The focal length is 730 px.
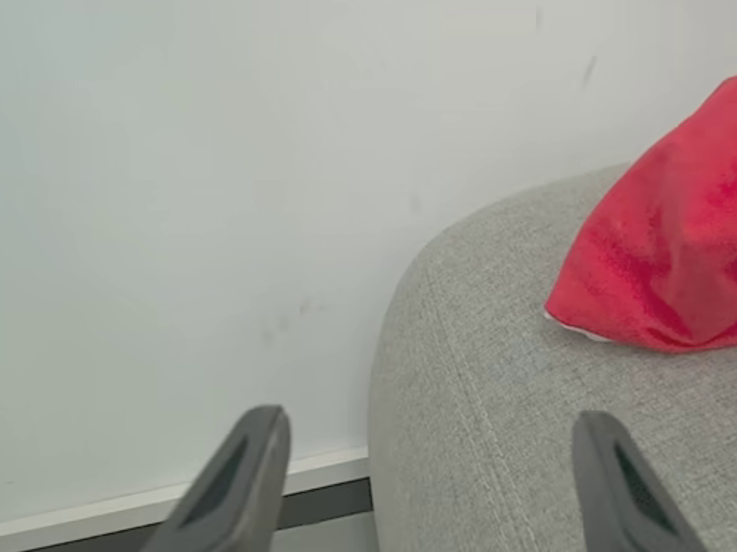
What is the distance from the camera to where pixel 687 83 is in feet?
1.586

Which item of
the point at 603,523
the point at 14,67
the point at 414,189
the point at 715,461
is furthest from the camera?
the point at 414,189

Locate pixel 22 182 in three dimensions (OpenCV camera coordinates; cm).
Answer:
(-20.8, -5.4, 46.4)

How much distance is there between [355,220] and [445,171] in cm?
6.9

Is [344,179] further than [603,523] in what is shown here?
Yes

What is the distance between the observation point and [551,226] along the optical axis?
0.306 meters

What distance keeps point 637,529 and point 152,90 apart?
425mm

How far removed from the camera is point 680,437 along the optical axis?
18.7 cm

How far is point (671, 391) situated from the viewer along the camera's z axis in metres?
0.201

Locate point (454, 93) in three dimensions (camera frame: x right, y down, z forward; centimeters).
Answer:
(5.3, -11.3, 47.0)

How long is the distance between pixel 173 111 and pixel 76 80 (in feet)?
0.175

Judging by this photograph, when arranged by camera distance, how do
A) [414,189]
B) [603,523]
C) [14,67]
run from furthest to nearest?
[414,189] > [14,67] > [603,523]

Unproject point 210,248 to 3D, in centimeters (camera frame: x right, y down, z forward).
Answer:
(-10.6, -1.6, 49.8)

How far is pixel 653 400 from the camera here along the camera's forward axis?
0.201 metres

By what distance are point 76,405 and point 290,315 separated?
172mm

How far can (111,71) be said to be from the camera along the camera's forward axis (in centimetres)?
44.1

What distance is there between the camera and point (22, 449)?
0.555 metres

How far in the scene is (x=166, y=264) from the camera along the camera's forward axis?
49.9 cm

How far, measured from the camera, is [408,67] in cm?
45.9

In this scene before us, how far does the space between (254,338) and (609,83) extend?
0.300m

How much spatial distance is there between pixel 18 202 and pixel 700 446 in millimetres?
427

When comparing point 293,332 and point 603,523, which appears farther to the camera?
point 293,332

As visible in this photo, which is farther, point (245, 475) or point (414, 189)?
point (414, 189)
